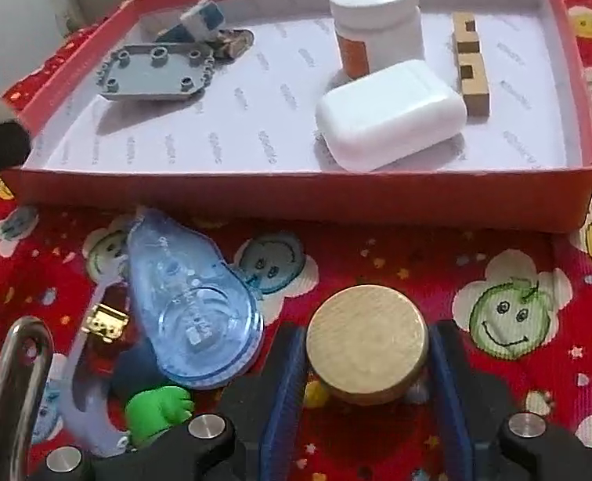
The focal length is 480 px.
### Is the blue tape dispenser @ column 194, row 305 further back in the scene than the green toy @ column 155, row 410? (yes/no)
yes

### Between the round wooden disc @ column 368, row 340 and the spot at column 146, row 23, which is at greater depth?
the spot at column 146, row 23

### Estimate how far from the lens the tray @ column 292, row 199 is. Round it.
about 16 centimetres

